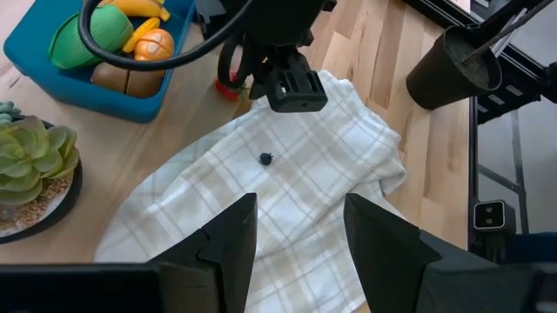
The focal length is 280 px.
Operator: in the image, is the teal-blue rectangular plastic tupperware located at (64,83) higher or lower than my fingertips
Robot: Higher.
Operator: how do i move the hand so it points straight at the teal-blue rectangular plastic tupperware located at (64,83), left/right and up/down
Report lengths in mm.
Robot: left by 199; up by 34
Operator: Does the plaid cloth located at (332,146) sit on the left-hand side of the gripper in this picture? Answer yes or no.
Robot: No.
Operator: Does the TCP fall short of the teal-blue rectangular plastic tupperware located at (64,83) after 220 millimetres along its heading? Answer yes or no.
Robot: No.
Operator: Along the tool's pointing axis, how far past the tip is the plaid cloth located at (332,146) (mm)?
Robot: 269
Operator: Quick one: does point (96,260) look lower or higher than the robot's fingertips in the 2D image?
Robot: Lower.
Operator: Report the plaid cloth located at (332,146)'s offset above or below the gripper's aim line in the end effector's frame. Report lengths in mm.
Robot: down by 59
